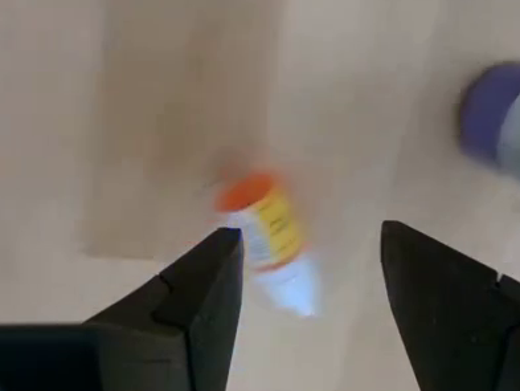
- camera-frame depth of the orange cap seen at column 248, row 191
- 0.120 meters
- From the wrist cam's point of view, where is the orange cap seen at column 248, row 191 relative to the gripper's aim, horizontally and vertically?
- left by 0.018 meters, up by 0.006 meters
